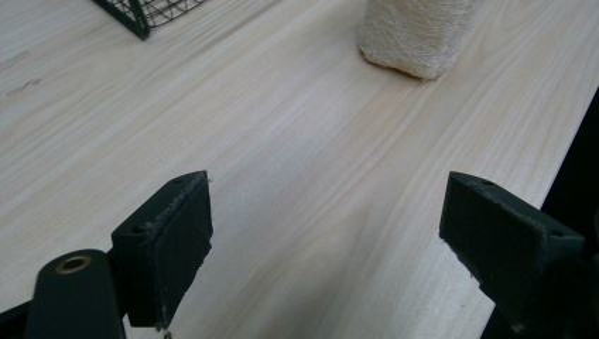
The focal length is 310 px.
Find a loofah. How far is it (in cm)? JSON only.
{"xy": [414, 30], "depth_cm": 16.2}
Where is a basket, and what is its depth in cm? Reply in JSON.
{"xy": [141, 14], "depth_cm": 18.8}
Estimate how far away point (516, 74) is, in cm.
20.3
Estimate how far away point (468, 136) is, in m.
0.18
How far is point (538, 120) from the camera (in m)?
0.19
